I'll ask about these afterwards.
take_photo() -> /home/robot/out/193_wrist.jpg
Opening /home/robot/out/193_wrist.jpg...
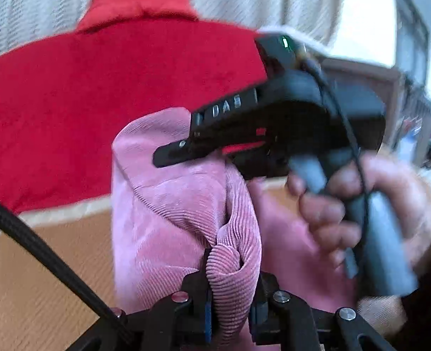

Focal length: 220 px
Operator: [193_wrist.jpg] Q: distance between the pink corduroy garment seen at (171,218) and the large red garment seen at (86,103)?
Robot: ~45.2 cm
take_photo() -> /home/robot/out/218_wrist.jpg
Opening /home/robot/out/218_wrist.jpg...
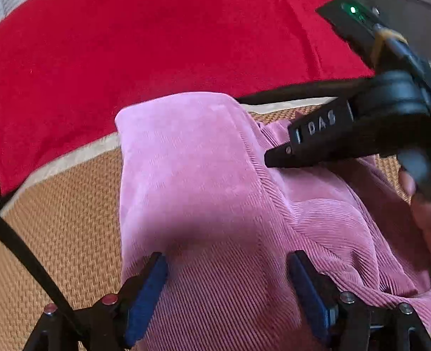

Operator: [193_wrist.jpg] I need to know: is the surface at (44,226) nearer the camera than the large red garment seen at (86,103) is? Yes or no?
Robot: yes
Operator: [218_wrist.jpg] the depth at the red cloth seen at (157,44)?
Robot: ~32.4 cm
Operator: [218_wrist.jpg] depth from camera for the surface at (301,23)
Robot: ~36.6 cm
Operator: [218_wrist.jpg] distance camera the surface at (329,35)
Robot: ~38.8 cm
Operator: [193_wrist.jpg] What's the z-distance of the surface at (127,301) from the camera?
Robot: ~10.4 cm
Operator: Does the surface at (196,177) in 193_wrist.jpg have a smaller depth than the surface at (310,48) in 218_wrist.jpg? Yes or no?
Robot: yes
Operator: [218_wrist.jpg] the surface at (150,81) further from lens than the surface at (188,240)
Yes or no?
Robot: yes
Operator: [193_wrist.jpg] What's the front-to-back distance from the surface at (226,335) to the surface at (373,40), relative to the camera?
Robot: ~94.2 cm
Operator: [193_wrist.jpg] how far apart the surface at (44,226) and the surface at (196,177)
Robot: ~38.2 cm
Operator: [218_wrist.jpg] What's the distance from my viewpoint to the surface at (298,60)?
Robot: ~37.3 cm
